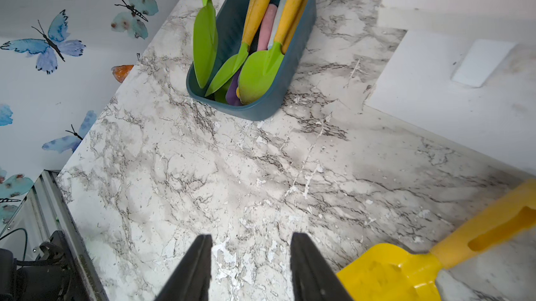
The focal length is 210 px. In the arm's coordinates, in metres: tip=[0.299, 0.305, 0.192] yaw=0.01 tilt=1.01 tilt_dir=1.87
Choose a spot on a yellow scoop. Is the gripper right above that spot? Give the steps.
Yellow scoop: at (394, 281)
Spot straight below the gripper: (312, 248)
Offset right in the image ≈ 0.075 m
Offset up in the image ≈ -0.025 m
Image right, in the arm's axes = (cos(yaw), sin(yaw)) = (cos(0.01), sin(0.01)) = (1.000, 0.010)
Image up, in the arm's axes = (-sin(yaw), cos(yaw)) = (-0.010, 1.000)
Move = offset right × image right + offset up × image up = 0.075 × (1.000, 0.010) + (-0.025) × (-0.010, 1.000) = (0.075, -0.024) m
New position = tip + move = (0.299, 0.305) + (0.075, -0.024) = (0.374, 0.281) m
Length of the move = √(0.075² + (-0.024)²) = 0.079 m
Lined up (within 0.02 m)? 0.079 ≥ 0.02, so no
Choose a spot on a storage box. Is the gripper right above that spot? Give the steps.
Storage box: at (256, 112)
Spot straight below the gripper: (312, 248)
Offset right in the image ≈ -0.045 m
Offset up in the image ≈ 0.151 m
Image right, in the arm's axes = (cos(yaw), sin(yaw)) = (cos(0.01), sin(0.01)) = (1.000, 0.010)
Image up, in the arm's axes = (-sin(yaw), cos(yaw)) = (-0.010, 1.000)
Move = offset right × image right + offset up × image up = -0.045 × (1.000, 0.010) + 0.151 × (-0.010, 1.000) = (-0.047, 0.151) m
New position = tip + move = (0.299, 0.305) + (-0.047, 0.151) = (0.252, 0.456) m
Length of the move = √((-0.047)² + 0.151²) = 0.158 m
Lined up (within 0.02 m)? 0.158 ≥ 0.02, so no
